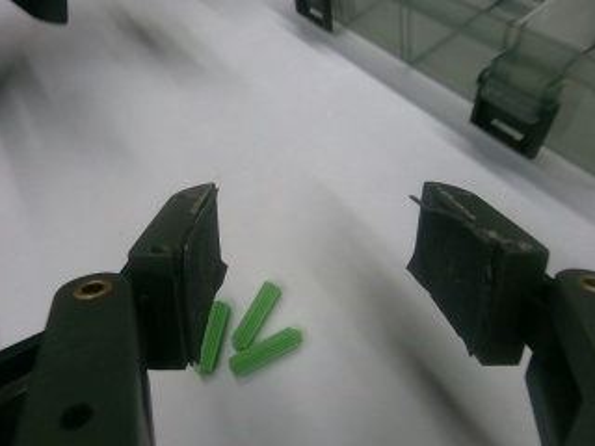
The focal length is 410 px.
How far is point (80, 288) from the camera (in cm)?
7.0
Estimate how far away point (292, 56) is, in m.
0.209
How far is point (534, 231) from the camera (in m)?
0.131
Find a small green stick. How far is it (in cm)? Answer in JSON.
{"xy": [283, 342], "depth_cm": 13.1}
